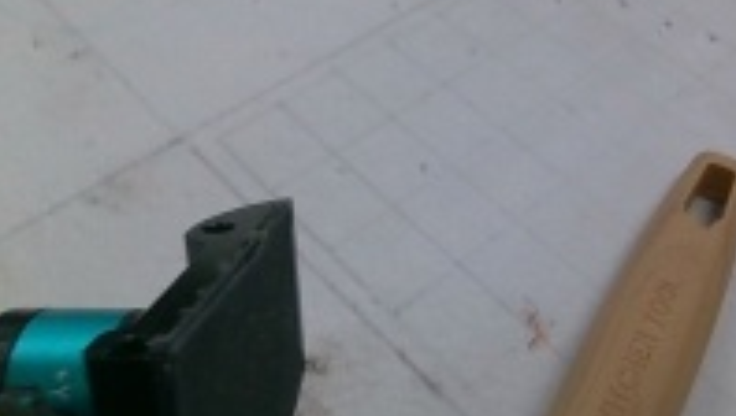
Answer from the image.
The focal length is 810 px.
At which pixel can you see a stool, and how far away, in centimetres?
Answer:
not in the image
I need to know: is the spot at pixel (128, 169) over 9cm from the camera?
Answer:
yes
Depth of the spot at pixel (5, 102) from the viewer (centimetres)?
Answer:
23.1cm
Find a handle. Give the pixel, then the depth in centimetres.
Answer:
(630, 384), 14.8cm
